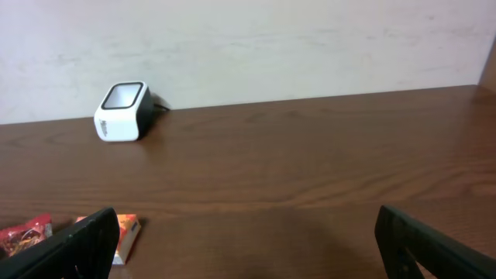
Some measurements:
What's the left-right separation from the fingertips to the red snack bag at x=19, y=236? Measure in cm. left: 24.4
Using the camera on the wrist, should the hand be nudged up or down to point right at the red snack bag at x=19, y=236? down
What's the distance from my viewpoint to the red snack bag at x=19, y=236? Measure in cm. 26.8
